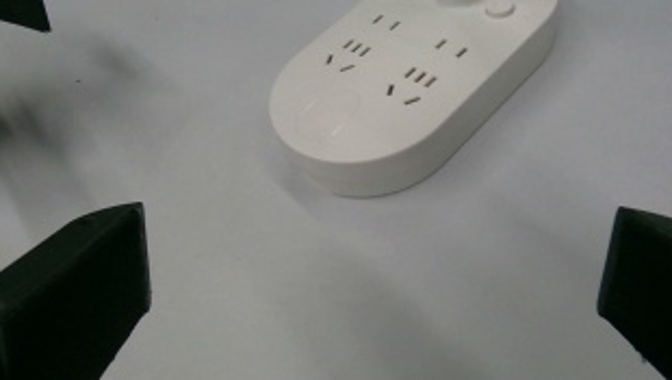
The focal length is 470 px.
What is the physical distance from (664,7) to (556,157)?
12.0cm

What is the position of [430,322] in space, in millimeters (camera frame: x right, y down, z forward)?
(39, 54, 195)

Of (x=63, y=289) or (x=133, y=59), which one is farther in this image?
(x=133, y=59)

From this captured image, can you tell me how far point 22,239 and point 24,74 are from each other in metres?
0.179

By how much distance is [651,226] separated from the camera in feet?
0.265

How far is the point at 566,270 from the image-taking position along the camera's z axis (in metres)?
0.193

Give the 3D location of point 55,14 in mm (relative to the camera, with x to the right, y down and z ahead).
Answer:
(-265, -166, 433)

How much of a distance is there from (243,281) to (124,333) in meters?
0.145

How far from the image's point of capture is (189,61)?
0.337 meters

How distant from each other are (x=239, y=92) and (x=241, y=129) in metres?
0.034

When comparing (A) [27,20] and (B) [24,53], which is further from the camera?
(B) [24,53]

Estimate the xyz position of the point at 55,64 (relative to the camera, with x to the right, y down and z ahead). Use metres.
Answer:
(-0.233, -0.104, 0.381)

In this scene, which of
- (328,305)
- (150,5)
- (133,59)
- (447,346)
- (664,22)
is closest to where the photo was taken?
(447,346)

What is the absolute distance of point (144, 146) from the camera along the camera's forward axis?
298 millimetres

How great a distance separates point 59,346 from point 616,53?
10.95 inches

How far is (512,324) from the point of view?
0.613ft

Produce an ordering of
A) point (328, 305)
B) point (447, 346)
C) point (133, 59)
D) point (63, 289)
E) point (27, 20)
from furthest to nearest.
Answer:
point (133, 59), point (27, 20), point (328, 305), point (447, 346), point (63, 289)

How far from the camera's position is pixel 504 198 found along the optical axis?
0.714 ft

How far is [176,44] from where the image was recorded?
1.161 ft

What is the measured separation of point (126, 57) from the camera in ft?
1.184

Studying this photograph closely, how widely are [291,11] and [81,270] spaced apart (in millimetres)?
306

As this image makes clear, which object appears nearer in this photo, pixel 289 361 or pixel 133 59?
pixel 289 361

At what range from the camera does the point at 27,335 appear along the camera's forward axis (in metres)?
0.060
